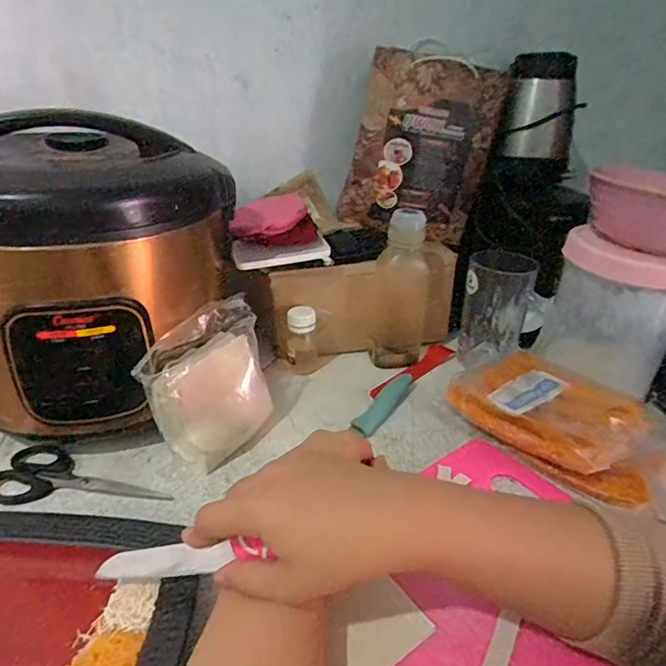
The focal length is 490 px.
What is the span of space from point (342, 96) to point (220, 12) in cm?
16.9

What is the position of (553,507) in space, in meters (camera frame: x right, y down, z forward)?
(0.130, 0.103, 0.291)

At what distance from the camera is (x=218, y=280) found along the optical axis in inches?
19.58

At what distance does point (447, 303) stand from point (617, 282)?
0.199m

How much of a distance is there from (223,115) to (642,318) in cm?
52.9

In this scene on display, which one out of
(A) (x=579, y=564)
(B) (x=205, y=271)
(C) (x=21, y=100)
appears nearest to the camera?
(A) (x=579, y=564)

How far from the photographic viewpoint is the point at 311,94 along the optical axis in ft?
2.034

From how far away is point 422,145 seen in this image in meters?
0.576

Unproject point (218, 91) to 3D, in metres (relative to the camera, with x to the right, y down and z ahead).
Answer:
(-0.139, -0.294, 0.602)

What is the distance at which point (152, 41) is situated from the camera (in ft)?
1.849

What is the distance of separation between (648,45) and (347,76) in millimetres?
326

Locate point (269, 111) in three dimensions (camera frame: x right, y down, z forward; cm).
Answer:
(-8.0, -27.9, 62.2)

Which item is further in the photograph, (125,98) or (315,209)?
(315,209)

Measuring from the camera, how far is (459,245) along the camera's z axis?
2.097 ft

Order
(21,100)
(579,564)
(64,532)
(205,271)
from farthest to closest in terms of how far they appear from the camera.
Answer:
(21,100)
(205,271)
(64,532)
(579,564)

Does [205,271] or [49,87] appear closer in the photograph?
[205,271]

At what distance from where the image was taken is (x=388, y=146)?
58.0cm

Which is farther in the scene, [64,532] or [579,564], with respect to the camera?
[64,532]

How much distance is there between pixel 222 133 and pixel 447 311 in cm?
36.3

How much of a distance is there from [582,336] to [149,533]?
0.471m

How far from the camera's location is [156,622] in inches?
11.94

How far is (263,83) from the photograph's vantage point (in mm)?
608

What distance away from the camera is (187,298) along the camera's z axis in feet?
1.516
